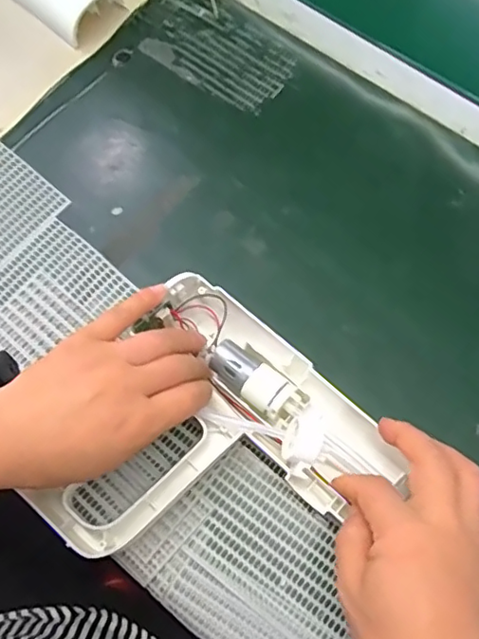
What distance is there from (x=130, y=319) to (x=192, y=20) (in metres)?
0.32

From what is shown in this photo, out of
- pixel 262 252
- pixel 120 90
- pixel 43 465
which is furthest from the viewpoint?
pixel 120 90

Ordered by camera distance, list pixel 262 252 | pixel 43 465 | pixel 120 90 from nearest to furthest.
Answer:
pixel 43 465 → pixel 262 252 → pixel 120 90

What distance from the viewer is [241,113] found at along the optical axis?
0.48 metres

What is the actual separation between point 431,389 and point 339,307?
0.292ft

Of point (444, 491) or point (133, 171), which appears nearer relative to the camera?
point (444, 491)

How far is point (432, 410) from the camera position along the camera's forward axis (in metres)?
0.40

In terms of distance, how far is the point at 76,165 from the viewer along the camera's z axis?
1.509ft

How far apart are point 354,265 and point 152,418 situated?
8.01 inches

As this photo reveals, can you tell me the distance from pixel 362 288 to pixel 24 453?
0.26 metres

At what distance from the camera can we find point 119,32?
0.51 m

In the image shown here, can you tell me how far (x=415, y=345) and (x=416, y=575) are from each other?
0.18 m

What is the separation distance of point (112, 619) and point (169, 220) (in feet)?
0.98

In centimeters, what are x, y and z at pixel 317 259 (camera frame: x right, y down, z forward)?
(6.0, -4.6, 43.5)

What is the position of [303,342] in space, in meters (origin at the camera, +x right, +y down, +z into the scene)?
(0.048, 0.017, 0.423)

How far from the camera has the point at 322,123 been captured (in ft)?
1.52

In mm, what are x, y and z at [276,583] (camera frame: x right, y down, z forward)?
(23, 167, 356)

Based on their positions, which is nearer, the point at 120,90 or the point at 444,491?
the point at 444,491

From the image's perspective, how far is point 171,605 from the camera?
351 mm

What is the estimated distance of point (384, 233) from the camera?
43.6 centimetres

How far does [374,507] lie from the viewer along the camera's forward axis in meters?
0.30

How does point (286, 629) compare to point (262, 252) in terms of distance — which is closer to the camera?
point (286, 629)

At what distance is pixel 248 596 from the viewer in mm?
353
